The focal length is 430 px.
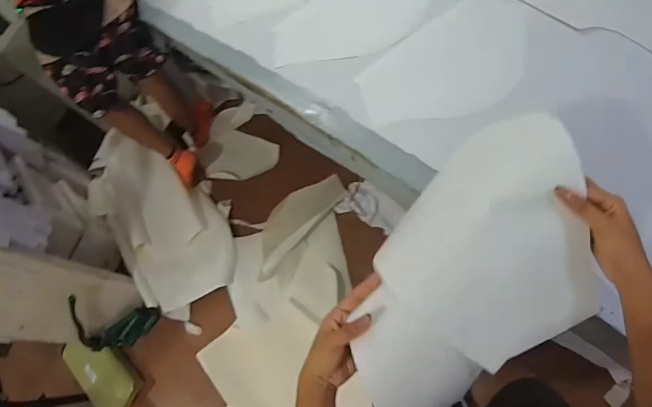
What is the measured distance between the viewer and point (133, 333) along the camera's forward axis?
1.605 m

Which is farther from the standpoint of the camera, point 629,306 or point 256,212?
point 256,212

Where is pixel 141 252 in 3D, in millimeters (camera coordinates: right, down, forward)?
(-739, 176, 1587)

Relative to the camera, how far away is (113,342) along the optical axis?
153.7cm

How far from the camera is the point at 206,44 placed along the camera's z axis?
0.995 meters

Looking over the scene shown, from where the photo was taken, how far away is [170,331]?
158.2 cm

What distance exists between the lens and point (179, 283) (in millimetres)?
1548

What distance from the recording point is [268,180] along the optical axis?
162.3cm

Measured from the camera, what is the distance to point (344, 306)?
19.13 inches

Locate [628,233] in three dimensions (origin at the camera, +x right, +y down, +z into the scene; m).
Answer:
(0.295, 0.025, 0.347)

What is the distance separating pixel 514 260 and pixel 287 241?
1.112 meters

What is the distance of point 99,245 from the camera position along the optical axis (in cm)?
162.7

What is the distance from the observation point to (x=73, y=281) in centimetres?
147.7

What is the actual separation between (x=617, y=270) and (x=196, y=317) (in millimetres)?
1490

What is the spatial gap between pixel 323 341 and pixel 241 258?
1.132 m

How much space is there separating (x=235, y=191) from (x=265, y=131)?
0.836ft

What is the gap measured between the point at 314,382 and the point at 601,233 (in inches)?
13.98

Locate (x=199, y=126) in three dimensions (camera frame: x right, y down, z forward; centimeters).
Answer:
(-54.2, -32.8, 175.4)

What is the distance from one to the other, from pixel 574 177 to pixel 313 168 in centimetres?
125.7
